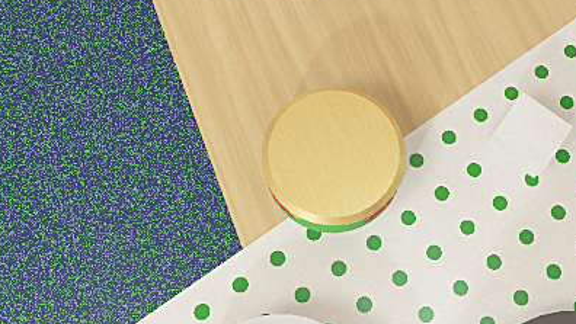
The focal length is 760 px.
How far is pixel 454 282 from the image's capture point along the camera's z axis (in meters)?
0.46

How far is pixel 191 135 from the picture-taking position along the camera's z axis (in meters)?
1.40

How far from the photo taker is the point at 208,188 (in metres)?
1.37

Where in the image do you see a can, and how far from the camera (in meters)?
(333, 159), 0.447 meters

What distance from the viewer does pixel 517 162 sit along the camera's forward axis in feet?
1.54

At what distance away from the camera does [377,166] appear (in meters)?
0.44

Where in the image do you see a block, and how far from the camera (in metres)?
(530, 135), 0.452 metres

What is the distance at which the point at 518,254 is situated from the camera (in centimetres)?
46.1
